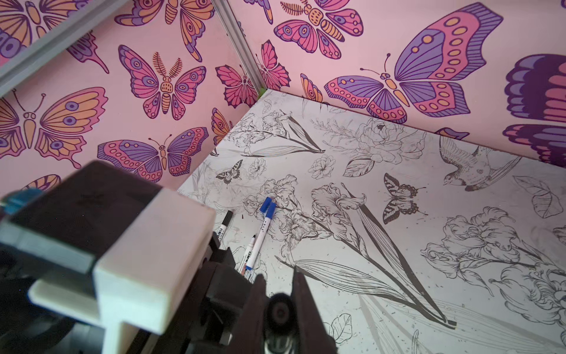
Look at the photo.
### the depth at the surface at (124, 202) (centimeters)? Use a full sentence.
The camera sees the surface at (124, 202) at a depth of 6.2 cm.

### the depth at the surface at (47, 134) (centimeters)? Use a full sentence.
The camera sees the surface at (47, 134) at a depth of 44.7 cm.

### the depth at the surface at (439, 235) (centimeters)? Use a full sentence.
The camera sees the surface at (439, 235) at a depth of 31.3 cm.

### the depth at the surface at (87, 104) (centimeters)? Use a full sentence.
The camera sees the surface at (87, 104) at a depth of 47.2 cm.

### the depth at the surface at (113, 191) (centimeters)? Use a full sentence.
The camera sees the surface at (113, 191) at a depth of 6.3 cm.

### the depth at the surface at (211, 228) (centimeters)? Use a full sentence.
The camera sees the surface at (211, 228) at a depth of 7.5 cm.

